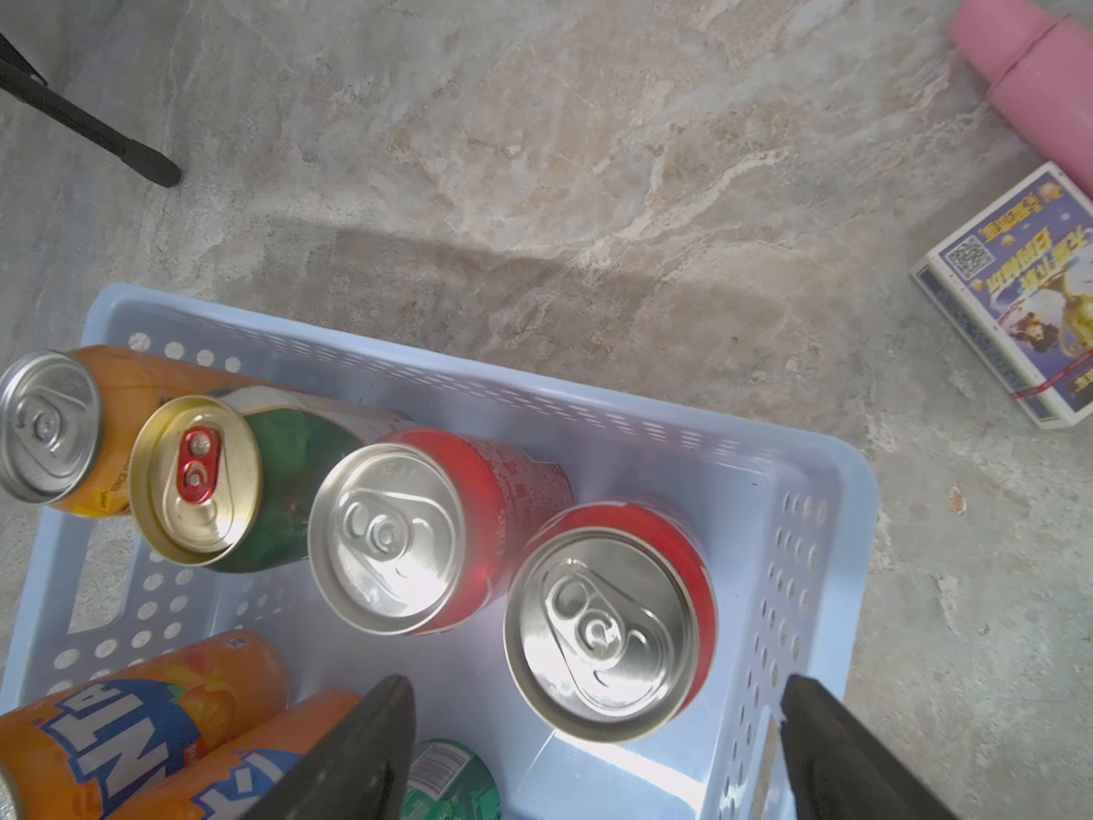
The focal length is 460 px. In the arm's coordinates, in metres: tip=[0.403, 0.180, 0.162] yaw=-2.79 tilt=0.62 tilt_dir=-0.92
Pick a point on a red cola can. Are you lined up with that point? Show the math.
Red cola can: pixel (432, 505)
Where the gripper would land if lowered straight down: (623, 647)
Error right in the picture ≈ -0.058 m
Error up in the picture ≈ 0.035 m
Picture right, in the arm's axes = (cos(yaw), sin(yaw)) = (cos(-2.79), sin(-2.79)) = (-0.939, -0.344)
Picture up, in the arm's axes = (-sin(yaw), cos(yaw)) = (0.344, -0.939)
Move = error right × picture right + error up × picture up = -0.058 × (-0.939, -0.344) + 0.035 × (0.344, -0.939) = (0.067, -0.013) m
New position = tip + move = (0.403, 0.180) + (0.067, -0.013) = (0.470, 0.167) m
Length of the move = √(0.067² + (-0.013)²) = 0.068 m
Lined up (within 0.02 m)? 0.068 ≥ 0.02, so no
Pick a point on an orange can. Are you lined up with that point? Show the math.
Orange can: pixel (72, 405)
Where the gripper would land if lowered straight down: (623, 647)
Error right in the picture ≈ -0.207 m
Error up in the picture ≈ 0.069 m
Picture right, in the arm's axes = (cos(yaw), sin(yaw)) = (cos(-2.79), sin(-2.79)) = (-0.939, -0.344)
Picture up, in the arm's axes = (-sin(yaw), cos(yaw)) = (0.344, -0.939)
Move = error right × picture right + error up × picture up = -0.207 × (-0.939, -0.344) + 0.069 × (0.344, -0.939) = (0.218, 0.006) m
New position = tip + move = (0.403, 0.180) + (0.218, 0.006) = (0.621, 0.186) m
Length of the move = √(0.218² + 0.006²) = 0.218 m
Lined up (within 0.02 m)? 0.218 ≥ 0.02, so no
